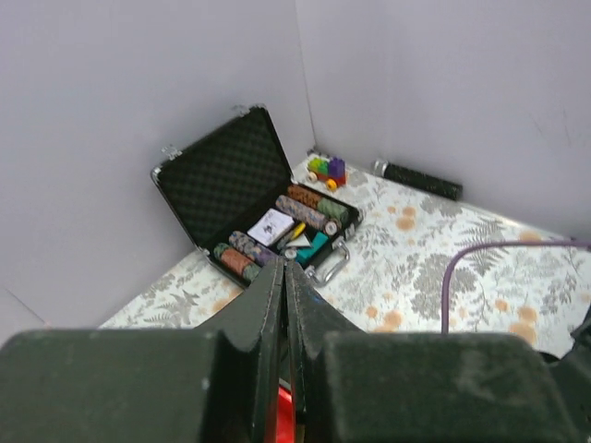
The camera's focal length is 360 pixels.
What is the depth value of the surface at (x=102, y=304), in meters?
Approximately 0.747 m.
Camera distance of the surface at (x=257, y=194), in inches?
Estimated at 33.9 in.
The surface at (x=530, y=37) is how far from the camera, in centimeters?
56.4 cm from the camera.
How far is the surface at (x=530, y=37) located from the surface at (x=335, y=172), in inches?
My estimate is 17.8 in.
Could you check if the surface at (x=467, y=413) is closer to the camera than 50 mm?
yes
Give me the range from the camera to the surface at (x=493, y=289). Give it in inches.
That's 25.4 in.
